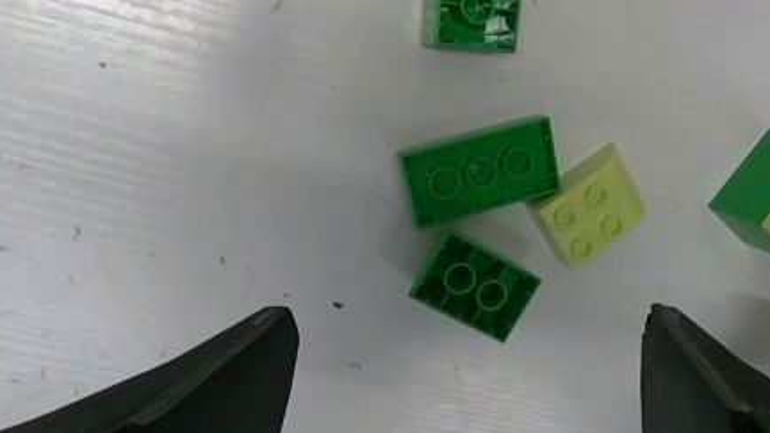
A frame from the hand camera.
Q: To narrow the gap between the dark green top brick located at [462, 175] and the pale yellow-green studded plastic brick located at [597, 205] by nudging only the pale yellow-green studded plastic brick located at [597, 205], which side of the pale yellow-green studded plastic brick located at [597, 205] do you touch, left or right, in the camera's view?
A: Right
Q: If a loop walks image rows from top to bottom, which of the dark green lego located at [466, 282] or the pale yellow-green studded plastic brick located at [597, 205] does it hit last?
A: The dark green lego
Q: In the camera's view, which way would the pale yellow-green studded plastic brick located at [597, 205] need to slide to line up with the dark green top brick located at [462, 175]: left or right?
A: Left
